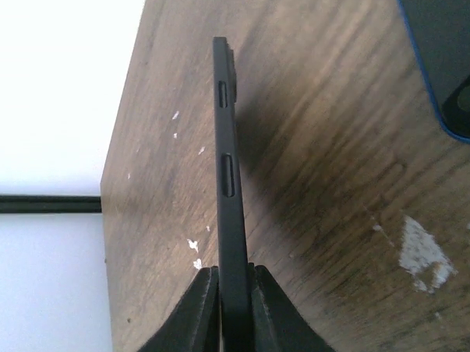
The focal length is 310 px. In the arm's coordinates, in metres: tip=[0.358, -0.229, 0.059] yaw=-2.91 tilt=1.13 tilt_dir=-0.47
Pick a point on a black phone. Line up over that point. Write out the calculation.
Black phone: at (439, 12)
Where the gripper would land: (340, 271)
Offset right in the picture ≈ 0.050 m
Offset up in the picture ≈ 0.078 m
Picture right, in the arm's axes = (cos(yaw), sin(yaw)) = (cos(-2.91), sin(-2.91)) = (-0.973, -0.230)
Picture up, in the arm's axes = (-sin(yaw), cos(yaw)) = (0.230, -0.973)
Move = offset right × picture right + offset up × picture up = 0.050 × (-0.973, -0.230) + 0.078 × (0.230, -0.973) = (-0.031, -0.087) m
Target = tip + move = (0.358, -0.229) + (-0.031, -0.087) = (0.327, -0.316) m
Length of the move = √((-0.031)² + (-0.087)²) = 0.092 m
Lined up before moving (within 0.02 m)? 0.092 ≥ 0.02, so no
